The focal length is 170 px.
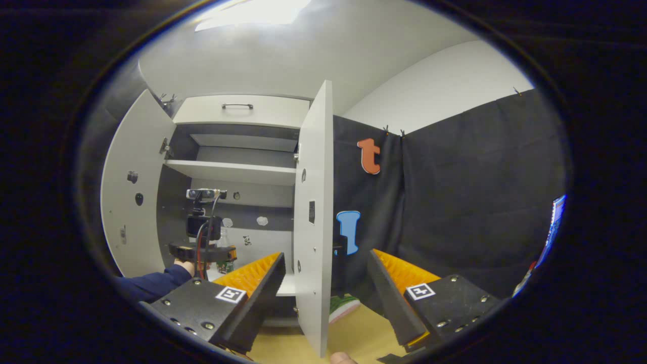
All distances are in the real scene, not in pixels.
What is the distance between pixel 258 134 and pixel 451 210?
1034 millimetres

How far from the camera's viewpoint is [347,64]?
1422 mm

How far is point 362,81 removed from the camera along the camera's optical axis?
171.3 centimetres

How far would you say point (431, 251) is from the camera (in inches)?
28.85

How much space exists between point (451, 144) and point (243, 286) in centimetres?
115.1

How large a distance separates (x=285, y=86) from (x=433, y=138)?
1.948 m

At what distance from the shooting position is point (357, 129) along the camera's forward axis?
100.9cm

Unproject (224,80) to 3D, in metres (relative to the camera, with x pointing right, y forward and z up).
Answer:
(-1.313, 1.409, 1.574)

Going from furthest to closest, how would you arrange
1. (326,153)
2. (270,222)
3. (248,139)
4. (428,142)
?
1. (428,142)
2. (270,222)
3. (248,139)
4. (326,153)

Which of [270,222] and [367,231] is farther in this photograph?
[367,231]

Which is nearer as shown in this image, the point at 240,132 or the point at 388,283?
the point at 388,283

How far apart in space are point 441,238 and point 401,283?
36.38 inches

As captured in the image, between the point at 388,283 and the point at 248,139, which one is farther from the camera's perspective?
the point at 248,139

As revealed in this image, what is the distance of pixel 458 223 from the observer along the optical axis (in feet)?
2.113

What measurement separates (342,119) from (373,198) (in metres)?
0.620

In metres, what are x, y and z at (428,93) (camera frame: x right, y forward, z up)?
(0.972, 1.047, 0.976)

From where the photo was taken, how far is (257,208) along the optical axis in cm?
65.5

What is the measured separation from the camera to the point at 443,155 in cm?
80.6

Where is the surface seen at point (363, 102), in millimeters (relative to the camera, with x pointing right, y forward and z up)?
(570, 2032, 1365)

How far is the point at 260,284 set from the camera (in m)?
0.084

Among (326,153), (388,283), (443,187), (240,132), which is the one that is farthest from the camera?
(443,187)

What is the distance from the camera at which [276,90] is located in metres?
1.837
